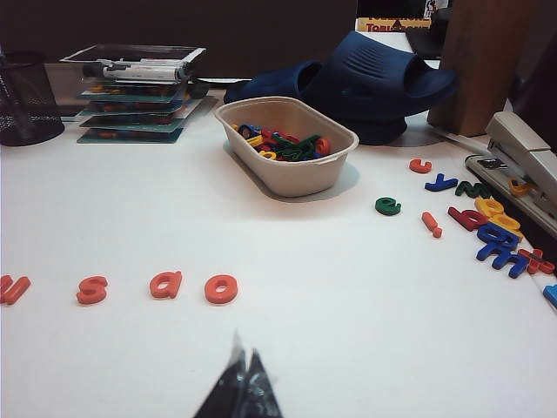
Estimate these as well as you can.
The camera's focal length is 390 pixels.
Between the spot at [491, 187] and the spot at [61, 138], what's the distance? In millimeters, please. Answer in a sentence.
Between the spot at [491, 187] and the spot at [61, 138], the distance is 534 mm.
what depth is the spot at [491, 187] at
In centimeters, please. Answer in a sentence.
The range from the camera to the spot at [491, 187] is 41.8 cm.
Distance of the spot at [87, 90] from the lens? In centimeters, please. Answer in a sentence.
The depth of the spot at [87, 90] is 56.1 cm.
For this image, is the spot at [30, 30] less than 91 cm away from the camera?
Yes
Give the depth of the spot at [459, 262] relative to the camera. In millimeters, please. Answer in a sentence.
The range from the camera to the spot at [459, 262] is 323 mm.
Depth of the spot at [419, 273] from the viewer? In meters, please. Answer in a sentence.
From where the picture was taken, the spot at [419, 273] is about 0.312 m away.
